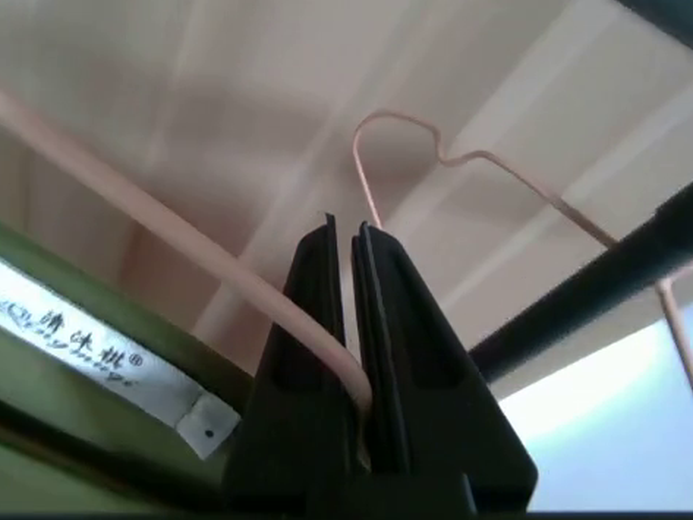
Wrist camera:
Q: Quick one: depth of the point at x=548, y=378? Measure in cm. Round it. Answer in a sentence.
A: The depth is 98 centimetres.
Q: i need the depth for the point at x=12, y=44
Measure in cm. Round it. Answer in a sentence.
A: It's roughly 34 centimetres from the lens.
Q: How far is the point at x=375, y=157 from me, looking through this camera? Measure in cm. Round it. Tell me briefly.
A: 50 centimetres.
